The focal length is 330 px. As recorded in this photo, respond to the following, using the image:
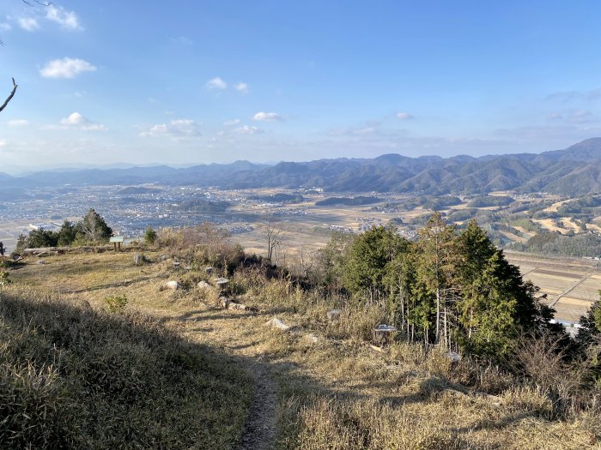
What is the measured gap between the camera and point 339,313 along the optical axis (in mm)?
9117

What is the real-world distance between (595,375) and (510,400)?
10.1 meters

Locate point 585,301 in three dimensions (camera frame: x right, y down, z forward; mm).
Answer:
(38414, 10282, 44688)

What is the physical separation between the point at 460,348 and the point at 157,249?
1453 cm

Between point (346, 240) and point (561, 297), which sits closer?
point (346, 240)

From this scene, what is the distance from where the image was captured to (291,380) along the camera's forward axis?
5.85 meters

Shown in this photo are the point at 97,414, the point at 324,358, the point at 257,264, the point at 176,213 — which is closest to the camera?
the point at 97,414

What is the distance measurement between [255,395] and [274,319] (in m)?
3.24

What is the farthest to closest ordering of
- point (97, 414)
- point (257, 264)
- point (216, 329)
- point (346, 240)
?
point (346, 240) > point (257, 264) > point (216, 329) > point (97, 414)

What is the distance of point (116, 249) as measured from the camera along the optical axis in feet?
53.7

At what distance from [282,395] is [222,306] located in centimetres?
478

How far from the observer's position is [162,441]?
340cm

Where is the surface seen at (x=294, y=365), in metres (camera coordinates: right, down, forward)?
(-0.13, 2.77, 6.53)

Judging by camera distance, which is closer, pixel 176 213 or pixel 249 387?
pixel 249 387

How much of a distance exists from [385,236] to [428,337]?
218 inches

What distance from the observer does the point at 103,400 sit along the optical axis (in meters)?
3.58

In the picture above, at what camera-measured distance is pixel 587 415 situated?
4516 millimetres

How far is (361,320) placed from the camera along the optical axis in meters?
8.54

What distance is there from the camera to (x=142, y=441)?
130 inches

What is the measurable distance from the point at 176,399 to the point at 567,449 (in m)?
4.74

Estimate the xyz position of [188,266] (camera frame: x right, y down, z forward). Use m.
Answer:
(-4.43, 1.63, 13.14)

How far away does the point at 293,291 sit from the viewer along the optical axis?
11.1m

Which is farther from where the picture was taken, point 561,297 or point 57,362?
point 561,297
